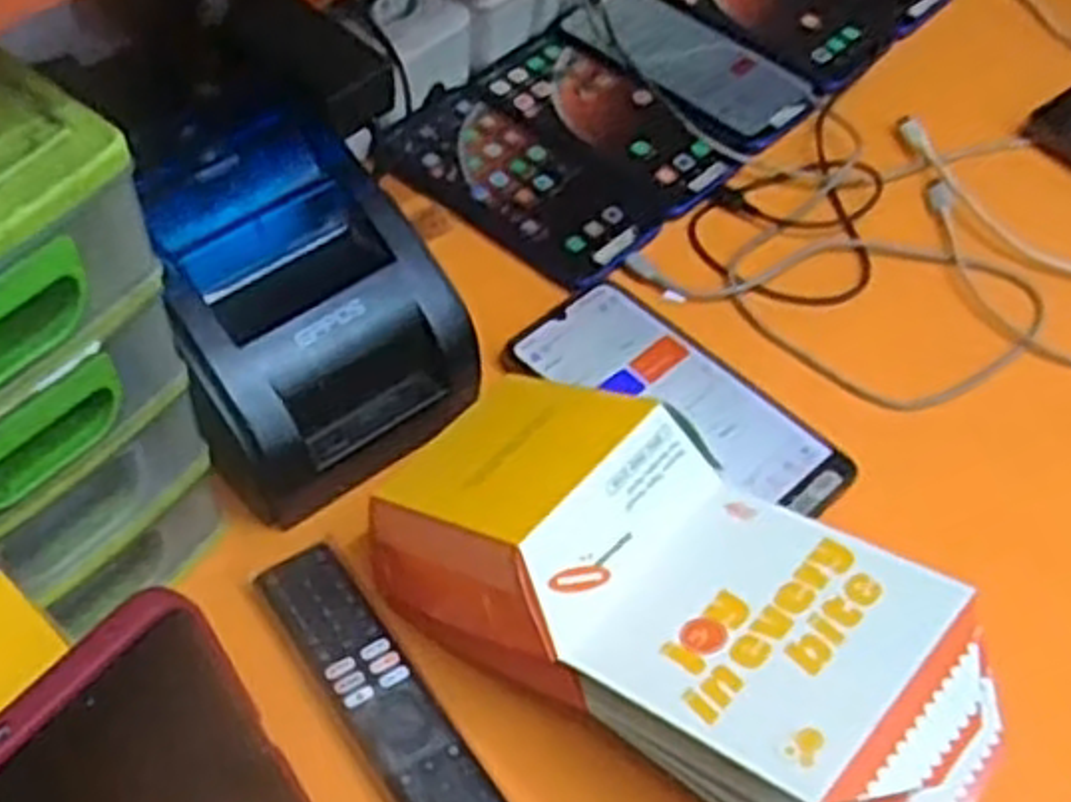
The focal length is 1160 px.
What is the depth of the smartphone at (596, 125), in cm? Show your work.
Opposite edges: (510, 54), (715, 193)
Physical size parallel to the image plane: about 14.3 cm
Apparent size = sqrt((715 - 510)^2 + (193 - 54)^2) = 248 px
Distance = focal length * physical size / apparent size = 1160 * 14.3 / 248 = 66.9 cm
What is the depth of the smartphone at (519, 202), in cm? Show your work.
Opposite edges: (405, 117), (625, 262)
Physical size parallel to the image plane: about 14.6 cm
Apparent size = sqrt((625 - 405)^2 + (262 - 117)^2) = 263 px
Distance = focal length * physical size / apparent size = 1160 * 14.6 / 263 = 64.4 cm
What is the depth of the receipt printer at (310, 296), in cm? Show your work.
Opposite edges: (189, 136), (398, 460)
Physical size parallel to the image plane: about 17.4 cm
Apparent size = sqrt((398 - 189)^2 + (460 - 136)^2) = 386 px
Distance = focal length * physical size / apparent size = 1160 * 17.4 / 386 = 52.3 cm
